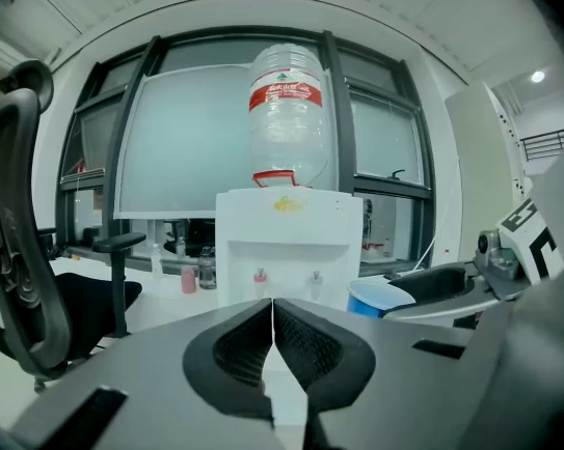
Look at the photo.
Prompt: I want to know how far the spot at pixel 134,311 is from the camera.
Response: 45.9 cm

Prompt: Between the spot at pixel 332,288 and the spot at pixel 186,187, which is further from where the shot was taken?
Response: the spot at pixel 186,187

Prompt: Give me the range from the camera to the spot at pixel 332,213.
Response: 28.8 cm

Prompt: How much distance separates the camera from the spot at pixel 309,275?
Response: 32.9 cm

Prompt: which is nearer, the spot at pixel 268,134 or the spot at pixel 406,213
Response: the spot at pixel 268,134

